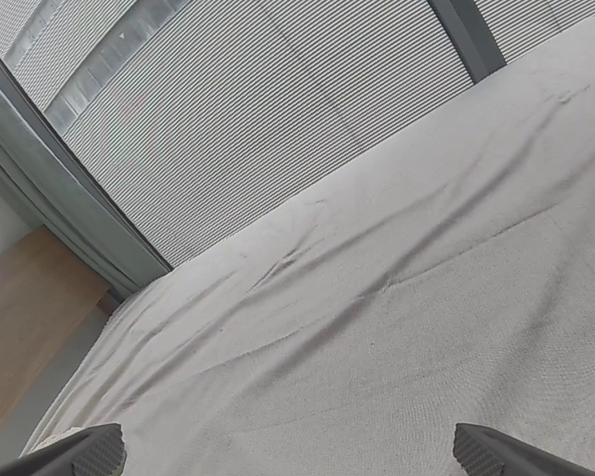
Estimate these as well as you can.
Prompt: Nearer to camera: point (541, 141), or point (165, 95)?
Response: Point (541, 141)

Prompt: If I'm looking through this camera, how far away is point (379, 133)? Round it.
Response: 1.12 meters

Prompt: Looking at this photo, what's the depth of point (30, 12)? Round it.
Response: 1.02 meters

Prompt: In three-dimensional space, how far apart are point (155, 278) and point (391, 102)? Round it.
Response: 1.09 meters

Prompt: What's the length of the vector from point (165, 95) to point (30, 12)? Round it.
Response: 0.68 meters

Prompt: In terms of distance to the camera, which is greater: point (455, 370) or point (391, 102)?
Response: Point (391, 102)

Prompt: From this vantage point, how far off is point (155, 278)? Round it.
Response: 1.37 meters

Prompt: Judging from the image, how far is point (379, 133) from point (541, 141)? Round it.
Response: 0.68 meters

